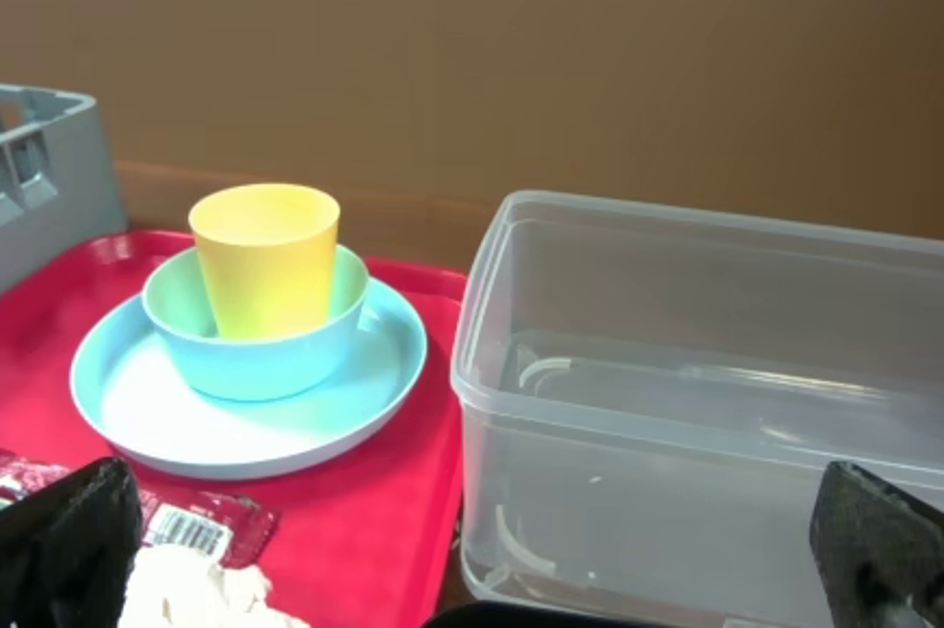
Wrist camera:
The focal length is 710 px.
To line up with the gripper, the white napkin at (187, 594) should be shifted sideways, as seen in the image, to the right.
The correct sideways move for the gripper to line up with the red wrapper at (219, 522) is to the left.
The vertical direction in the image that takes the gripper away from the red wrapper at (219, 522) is up.
